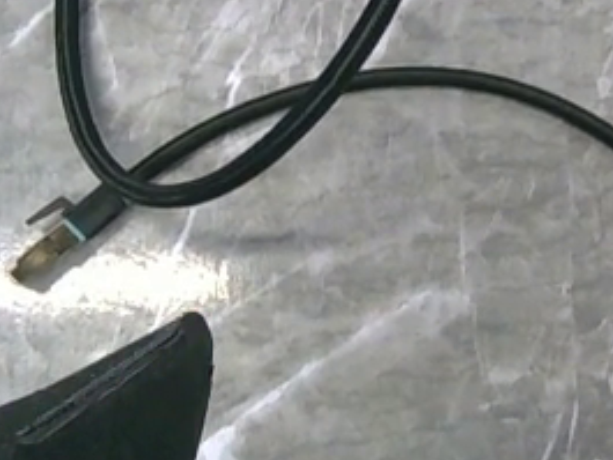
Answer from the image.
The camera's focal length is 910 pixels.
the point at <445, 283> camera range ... 29 centimetres
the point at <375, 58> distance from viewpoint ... 30 centimetres
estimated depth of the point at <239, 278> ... 29 centimetres
